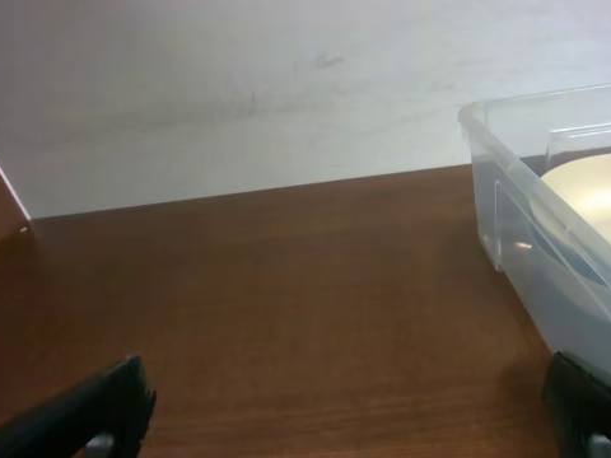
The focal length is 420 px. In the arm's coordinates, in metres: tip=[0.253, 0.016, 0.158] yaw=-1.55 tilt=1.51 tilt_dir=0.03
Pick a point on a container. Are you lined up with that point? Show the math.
Container: pixel (600, 311)
Where the gripper would land if lowered straight down: below the image
Offset right in the image ≈ 0.112 m
Offset up in the image ≈ 0.086 m
Image right, in the arm's axes = (cos(yaw), sin(yaw)) = (cos(-1.55), sin(-1.55)) = (0.021, -1.000)
Image up, in the arm's axes = (-sin(yaw), cos(yaw)) = (1.000, 0.021)
Move = offset right * image right + offset up * image up = 0.112 * (0.021, -1.000) + 0.086 * (1.000, 0.021) = (0.088, -0.110) m
Goal = tip + move = (0.253, 0.016) + (0.088, -0.110) = (0.341, -0.094) m
Length of the move = sqrt(0.088^2 + (-0.110)^2) = 0.141 m
Lined up (within 0.02 m)? 0.141 >= 0.02, so no
